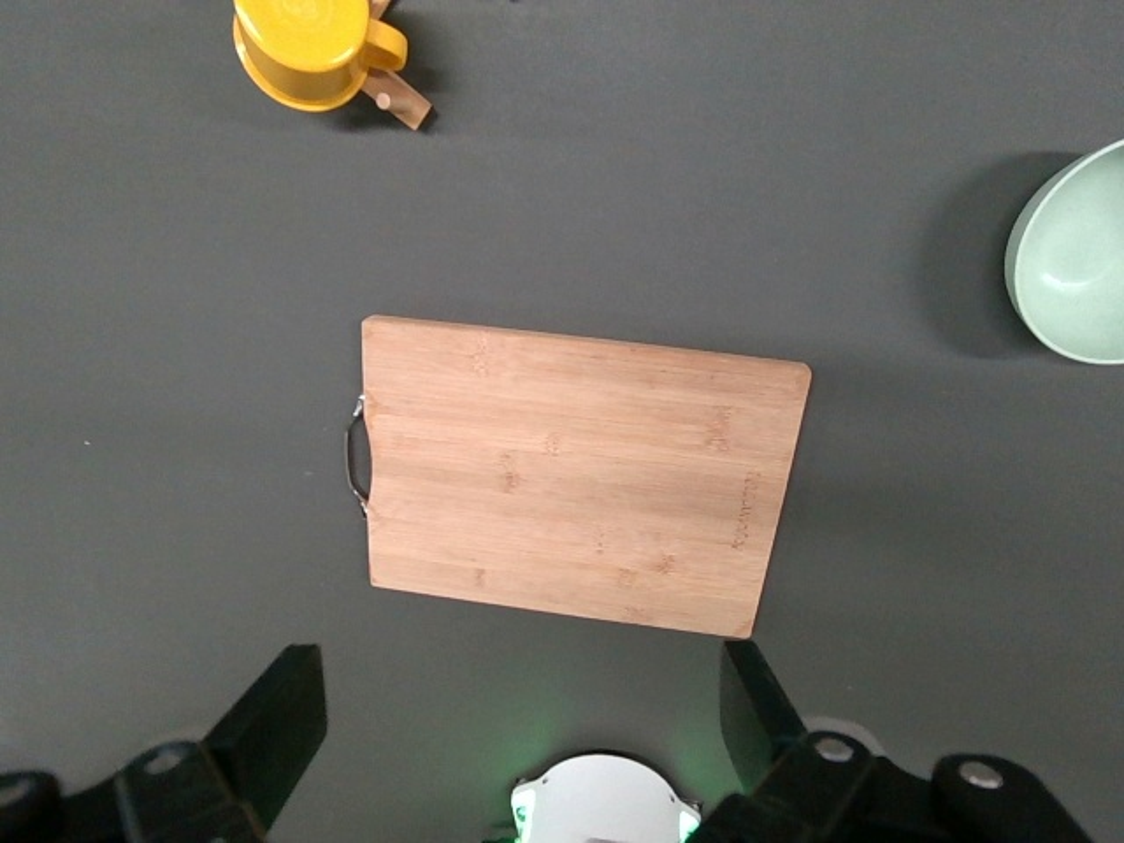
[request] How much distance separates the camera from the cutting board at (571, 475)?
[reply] 0.532 metres
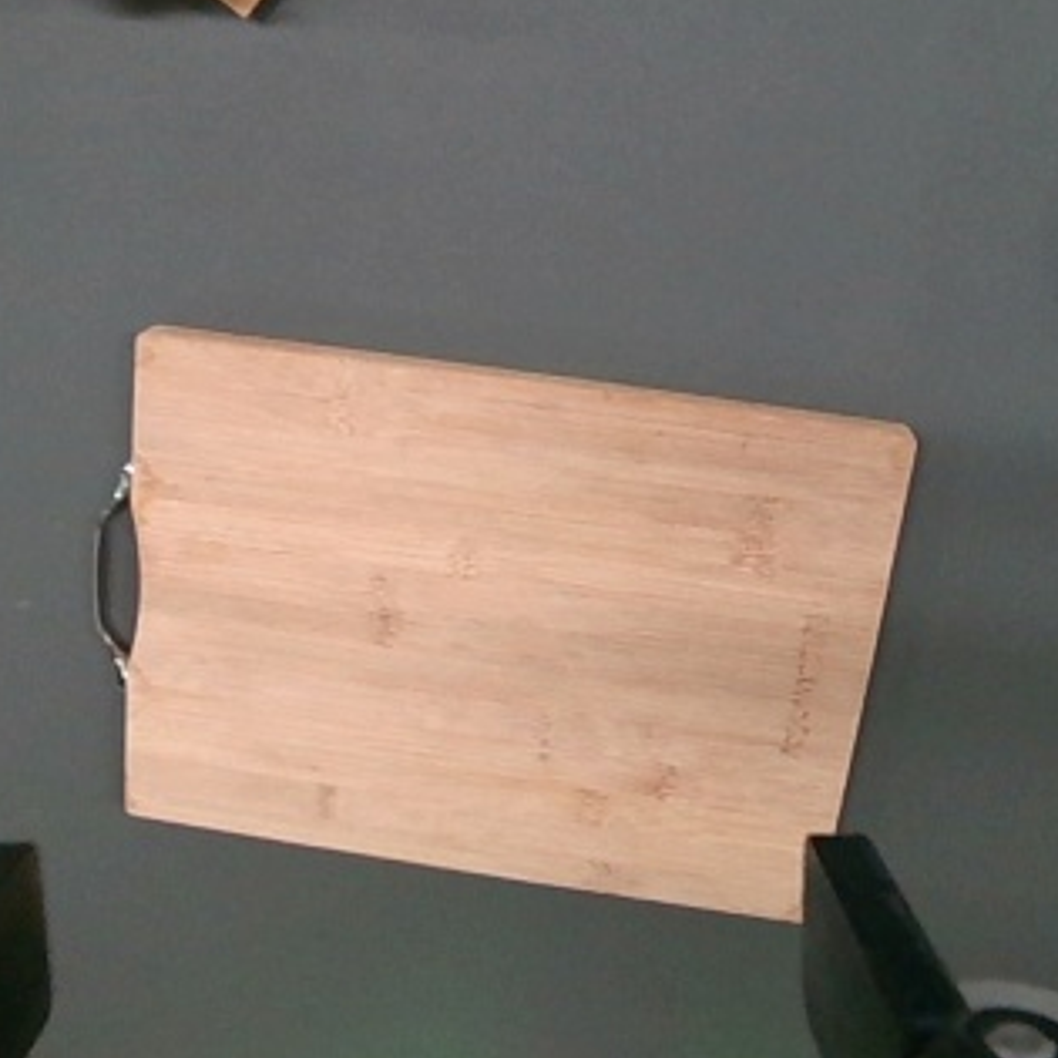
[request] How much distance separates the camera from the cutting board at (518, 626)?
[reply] 0.572 metres
